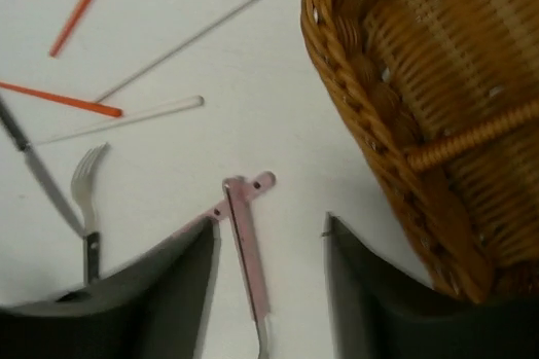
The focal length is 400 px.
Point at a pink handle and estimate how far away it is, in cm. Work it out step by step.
Position in the image: (234, 185)
Endpoints: (232, 178), (263, 319)
Apparent size = √((263 − 232)² + (319 − 178)²) = 144 px
True size ≈ 12.3 cm
Depth = focal length × true size ÷ apparent size = 400 × 12.3 ÷ 144 = 34.2 cm
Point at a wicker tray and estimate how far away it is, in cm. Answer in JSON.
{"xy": [463, 43], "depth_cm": 20.9}
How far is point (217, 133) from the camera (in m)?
0.309
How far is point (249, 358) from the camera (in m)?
0.361
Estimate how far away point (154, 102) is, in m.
0.331
